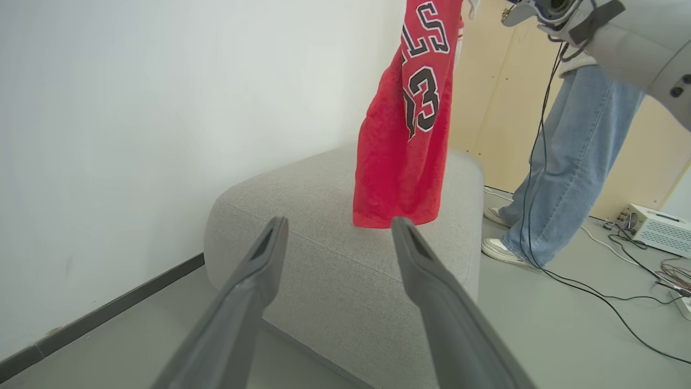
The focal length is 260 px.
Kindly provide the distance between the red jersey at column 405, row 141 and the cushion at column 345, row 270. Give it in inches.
9 in.
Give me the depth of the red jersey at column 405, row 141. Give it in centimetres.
40 cm.
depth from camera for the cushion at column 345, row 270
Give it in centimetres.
45 cm.
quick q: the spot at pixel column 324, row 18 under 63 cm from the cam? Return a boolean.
False
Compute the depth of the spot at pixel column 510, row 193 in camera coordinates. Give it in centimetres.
191 cm.
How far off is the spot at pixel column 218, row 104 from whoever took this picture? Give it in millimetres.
724 mm.
